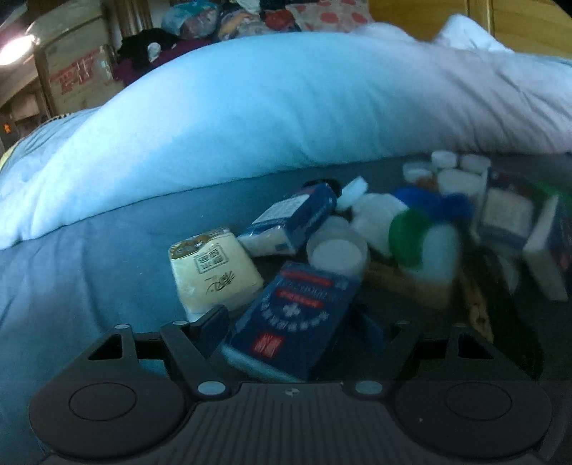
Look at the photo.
Of the two, the point at (299, 58) and the point at (407, 231), the farther is the point at (299, 58).
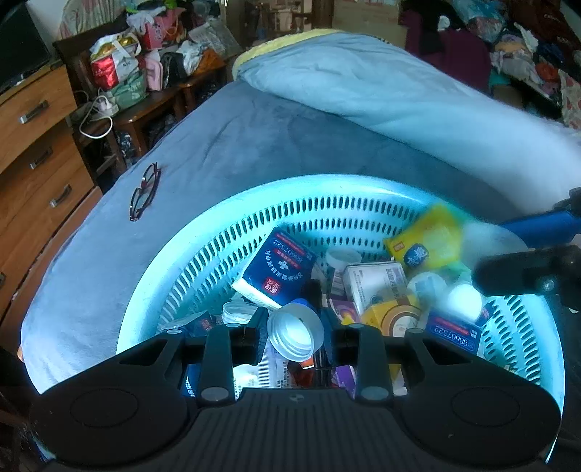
Of the two, the point at (303, 107) and the point at (162, 38), the farther is the point at (162, 38).
